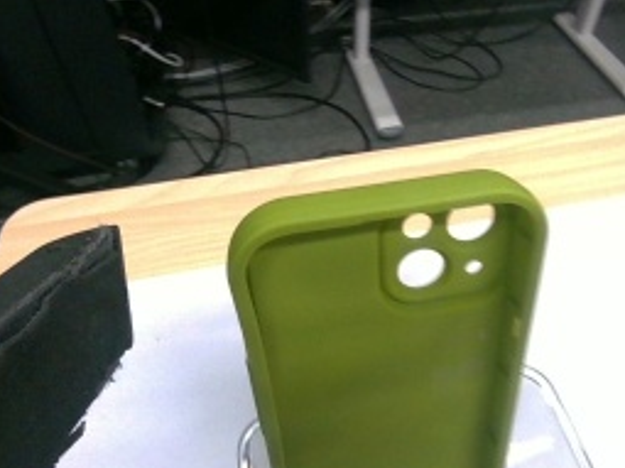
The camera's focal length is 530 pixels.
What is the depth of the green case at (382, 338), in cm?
14.2
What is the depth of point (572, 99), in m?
1.520
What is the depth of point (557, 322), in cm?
27.0
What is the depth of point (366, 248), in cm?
13.1
